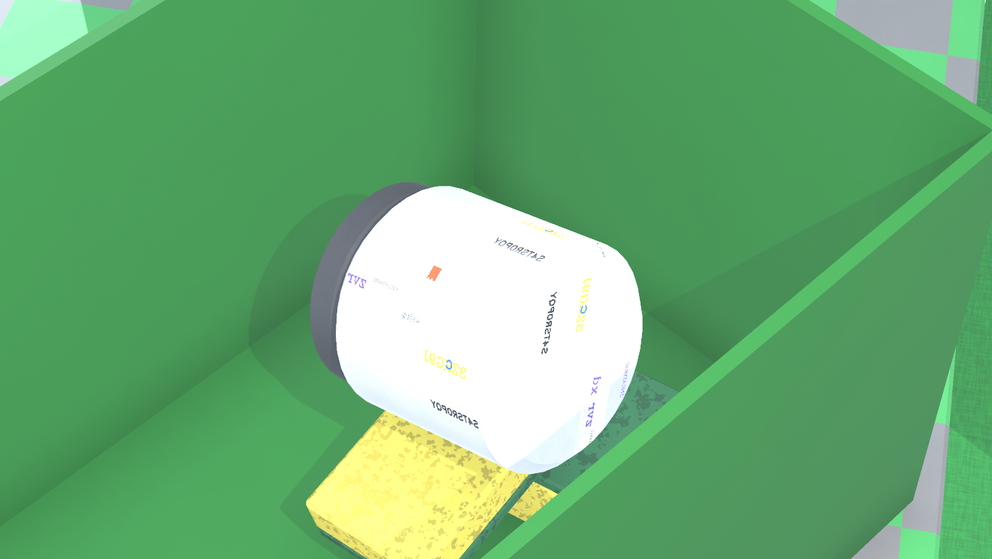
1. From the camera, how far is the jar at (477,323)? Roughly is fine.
It's about 794 millimeters away.
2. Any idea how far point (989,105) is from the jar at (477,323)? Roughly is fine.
That's roughly 1453 millimeters.
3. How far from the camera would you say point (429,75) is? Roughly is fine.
It's 971 millimeters away.
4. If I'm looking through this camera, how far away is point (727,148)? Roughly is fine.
It's roughly 894 millimeters from the lens.
